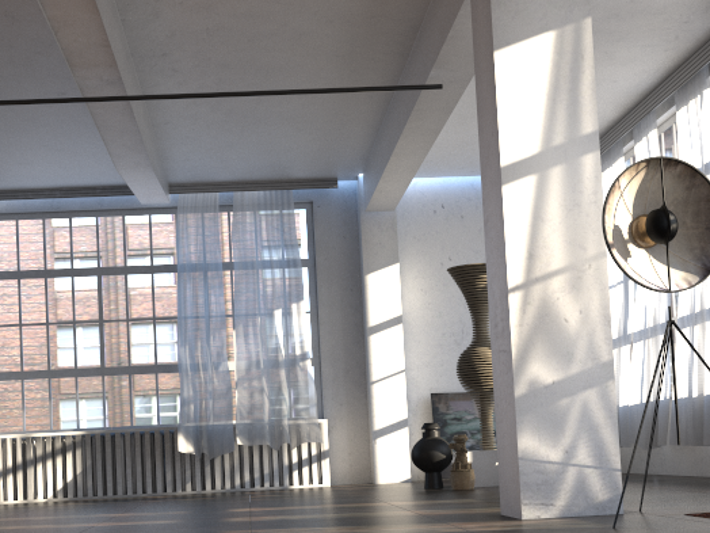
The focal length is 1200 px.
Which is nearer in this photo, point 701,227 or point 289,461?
point 701,227

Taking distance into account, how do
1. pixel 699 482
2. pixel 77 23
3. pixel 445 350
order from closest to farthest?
pixel 77 23 → pixel 699 482 → pixel 445 350

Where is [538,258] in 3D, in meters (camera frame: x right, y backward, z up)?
(1.05, -6.92, 0.04)

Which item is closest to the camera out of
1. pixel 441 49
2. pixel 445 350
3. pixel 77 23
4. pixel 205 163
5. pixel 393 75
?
pixel 77 23

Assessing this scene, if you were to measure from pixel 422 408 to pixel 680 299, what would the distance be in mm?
4713

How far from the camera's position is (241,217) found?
15599 millimetres

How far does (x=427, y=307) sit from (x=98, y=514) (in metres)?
6.74

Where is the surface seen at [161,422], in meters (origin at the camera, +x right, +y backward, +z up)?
(-2.49, -15.32, -2.01)

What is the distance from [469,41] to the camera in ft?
30.4

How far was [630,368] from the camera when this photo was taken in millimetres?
13129

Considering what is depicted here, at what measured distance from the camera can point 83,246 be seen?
15.6 m

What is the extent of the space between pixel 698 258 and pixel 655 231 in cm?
33

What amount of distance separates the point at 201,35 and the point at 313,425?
19.4 ft

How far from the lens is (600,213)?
7.00m

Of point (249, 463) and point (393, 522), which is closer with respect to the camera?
point (393, 522)

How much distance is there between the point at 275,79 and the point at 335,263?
15.4 feet

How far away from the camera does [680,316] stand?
1182 cm

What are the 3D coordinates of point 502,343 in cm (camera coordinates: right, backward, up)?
(87, -708, -46)

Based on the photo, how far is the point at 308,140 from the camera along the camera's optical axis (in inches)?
543

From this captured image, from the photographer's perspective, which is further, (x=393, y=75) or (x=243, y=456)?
(x=243, y=456)

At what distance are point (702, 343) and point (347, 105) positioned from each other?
4268mm

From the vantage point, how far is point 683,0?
33.2 feet

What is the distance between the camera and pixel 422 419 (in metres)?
15.6
